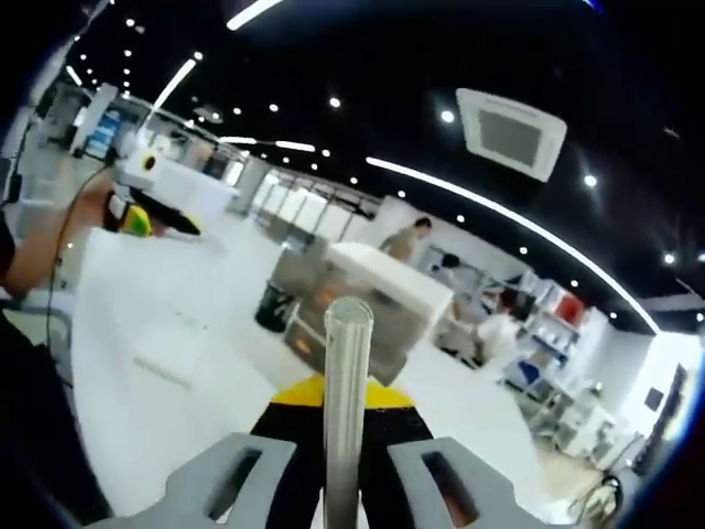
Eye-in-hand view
Checking: how far is the point at column 275, row 257 from my camera right now? -> around 1.18m
How far away does the point at column 339, row 224 sit from the point where this was shot? -> around 5.25m
Check whether the point at column 245, row 268 lies at a greater depth than the point at column 394, row 424. Reply YES or NO. -> YES
What's the distance to the point at column 447, row 172 from the camera position? -> around 3.13m
From this vantage point, how far off is the point at column 263, row 196? -> around 5.43m
Is the point at column 466, row 220 in excess of 2.3m from the lens? Reply YES or NO. -> YES
